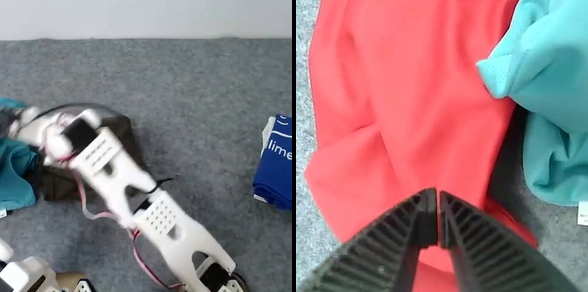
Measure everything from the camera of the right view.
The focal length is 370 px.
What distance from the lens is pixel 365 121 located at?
237 mm

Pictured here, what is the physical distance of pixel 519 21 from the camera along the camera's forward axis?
0.584ft

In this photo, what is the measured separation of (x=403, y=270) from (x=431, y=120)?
0.105 m

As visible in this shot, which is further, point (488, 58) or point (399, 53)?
point (399, 53)

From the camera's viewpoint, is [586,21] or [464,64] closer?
[586,21]

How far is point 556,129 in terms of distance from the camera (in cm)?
20.6

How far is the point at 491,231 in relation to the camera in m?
0.106

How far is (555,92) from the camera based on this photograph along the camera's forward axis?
14.8 centimetres

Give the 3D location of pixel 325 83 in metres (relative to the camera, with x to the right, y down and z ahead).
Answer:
(-0.077, -0.041, 0.249)

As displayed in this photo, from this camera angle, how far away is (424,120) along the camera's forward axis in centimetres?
19.4

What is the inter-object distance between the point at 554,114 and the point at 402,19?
9.7cm

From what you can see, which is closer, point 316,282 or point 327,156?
point 316,282

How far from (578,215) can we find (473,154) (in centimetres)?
8.4

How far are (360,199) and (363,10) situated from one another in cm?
11.7

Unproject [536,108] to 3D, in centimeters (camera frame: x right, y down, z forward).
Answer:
(4.2, -1.7, 16.4)

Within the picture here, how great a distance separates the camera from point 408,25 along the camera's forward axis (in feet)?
0.654

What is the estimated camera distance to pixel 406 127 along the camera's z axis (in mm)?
199

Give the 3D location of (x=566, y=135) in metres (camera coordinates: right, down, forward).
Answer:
(0.071, -0.006, 0.210)

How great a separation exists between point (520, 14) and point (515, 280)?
0.135 meters

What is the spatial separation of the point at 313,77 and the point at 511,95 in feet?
0.498

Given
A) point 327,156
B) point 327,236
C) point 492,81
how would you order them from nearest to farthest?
point 492,81 → point 327,156 → point 327,236

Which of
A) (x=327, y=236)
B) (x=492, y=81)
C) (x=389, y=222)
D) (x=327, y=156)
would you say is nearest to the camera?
(x=389, y=222)

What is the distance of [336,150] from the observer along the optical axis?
0.246 meters
